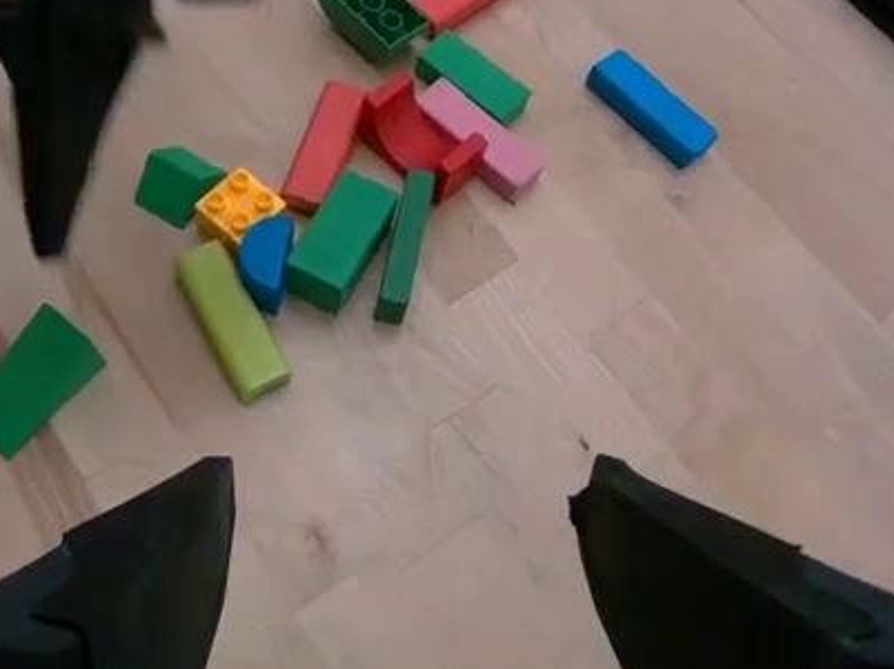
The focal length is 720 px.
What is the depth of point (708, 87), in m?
0.421
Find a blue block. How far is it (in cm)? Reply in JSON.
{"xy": [623, 85], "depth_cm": 39.7}
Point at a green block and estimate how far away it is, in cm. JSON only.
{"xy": [52, 363], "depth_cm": 31.8}
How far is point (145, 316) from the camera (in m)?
0.344
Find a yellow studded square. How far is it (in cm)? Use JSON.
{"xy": [239, 201], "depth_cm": 34.7}
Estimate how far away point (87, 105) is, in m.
0.218
